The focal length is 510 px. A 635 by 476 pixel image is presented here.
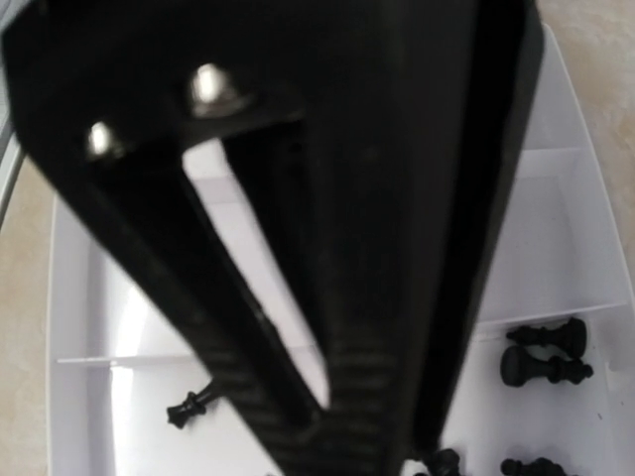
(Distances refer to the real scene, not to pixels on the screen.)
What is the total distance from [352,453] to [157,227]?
0.043 metres

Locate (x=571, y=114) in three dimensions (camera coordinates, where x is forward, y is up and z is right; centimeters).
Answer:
(24.8, 6.6, 13.8)

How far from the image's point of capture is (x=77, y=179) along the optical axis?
0.220 feet

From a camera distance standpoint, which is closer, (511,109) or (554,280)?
(511,109)

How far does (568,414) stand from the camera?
225 mm

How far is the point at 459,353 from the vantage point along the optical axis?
80mm

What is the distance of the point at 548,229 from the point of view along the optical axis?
0.257m

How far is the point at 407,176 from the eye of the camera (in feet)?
0.150

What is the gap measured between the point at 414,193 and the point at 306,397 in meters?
0.042

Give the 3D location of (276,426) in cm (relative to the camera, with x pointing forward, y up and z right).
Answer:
(7.3, -2.8, -0.5)

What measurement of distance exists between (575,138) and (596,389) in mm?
130

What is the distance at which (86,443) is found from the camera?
0.219 meters

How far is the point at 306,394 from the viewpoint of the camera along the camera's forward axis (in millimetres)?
76

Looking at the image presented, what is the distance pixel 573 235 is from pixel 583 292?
1.23 inches

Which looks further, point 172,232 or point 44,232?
point 44,232

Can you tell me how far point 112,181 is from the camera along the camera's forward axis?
68 mm

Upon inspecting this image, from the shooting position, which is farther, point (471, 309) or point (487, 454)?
point (487, 454)

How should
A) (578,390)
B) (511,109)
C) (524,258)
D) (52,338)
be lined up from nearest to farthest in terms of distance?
(511,109)
(52,338)
(578,390)
(524,258)

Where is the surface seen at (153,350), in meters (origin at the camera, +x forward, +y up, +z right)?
(0.236, -0.054, -0.077)

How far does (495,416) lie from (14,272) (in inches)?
10.15

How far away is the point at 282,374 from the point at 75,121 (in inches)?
1.82

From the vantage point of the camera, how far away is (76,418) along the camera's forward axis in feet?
0.706

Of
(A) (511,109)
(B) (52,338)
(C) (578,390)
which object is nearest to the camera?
(A) (511,109)
